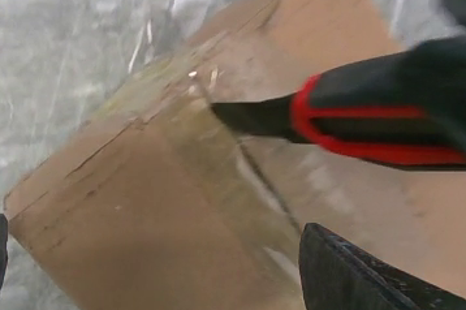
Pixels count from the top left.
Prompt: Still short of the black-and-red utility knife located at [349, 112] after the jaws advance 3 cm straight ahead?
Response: nope

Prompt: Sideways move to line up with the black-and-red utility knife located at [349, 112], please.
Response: 5.1 cm right

